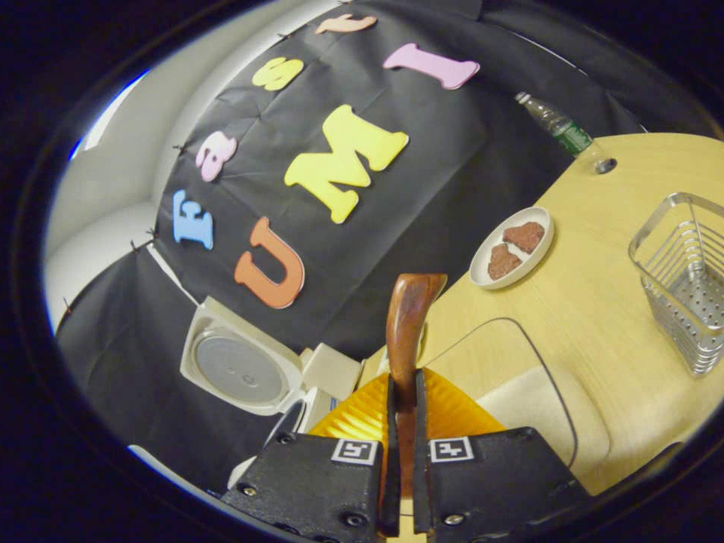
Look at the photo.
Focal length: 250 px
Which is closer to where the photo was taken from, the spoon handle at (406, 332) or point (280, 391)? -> spoon handle at (406, 332)
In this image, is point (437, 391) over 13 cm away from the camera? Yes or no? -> no
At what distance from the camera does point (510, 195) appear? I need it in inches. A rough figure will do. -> 20
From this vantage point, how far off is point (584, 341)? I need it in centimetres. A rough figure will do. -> 15
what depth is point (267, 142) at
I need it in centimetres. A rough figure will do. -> 68
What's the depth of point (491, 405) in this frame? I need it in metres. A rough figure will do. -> 0.20
